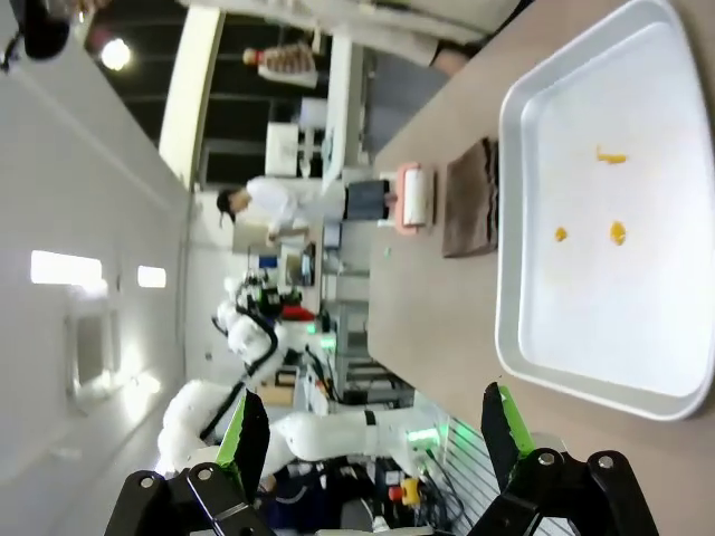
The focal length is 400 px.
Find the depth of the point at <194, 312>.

5.435 m.

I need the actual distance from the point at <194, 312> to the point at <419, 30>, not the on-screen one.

5.436 m.

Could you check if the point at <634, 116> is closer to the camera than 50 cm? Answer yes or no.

Yes.

